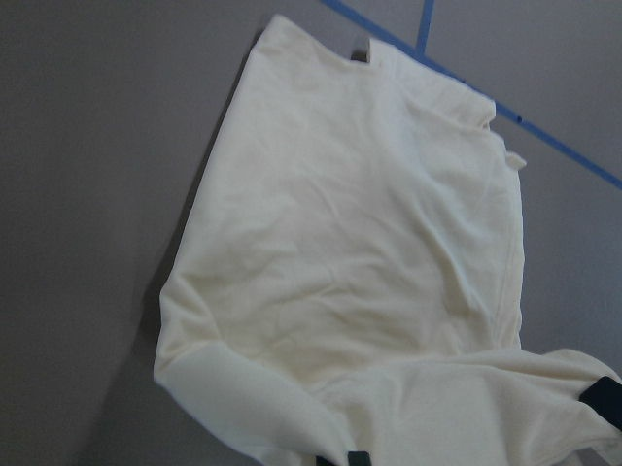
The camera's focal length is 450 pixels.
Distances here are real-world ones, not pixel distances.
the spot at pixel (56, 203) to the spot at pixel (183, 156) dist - 0.08 metres
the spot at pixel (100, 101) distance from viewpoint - 0.26 metres
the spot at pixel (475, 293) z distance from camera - 0.38 metres
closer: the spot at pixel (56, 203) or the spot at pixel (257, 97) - the spot at pixel (56, 203)
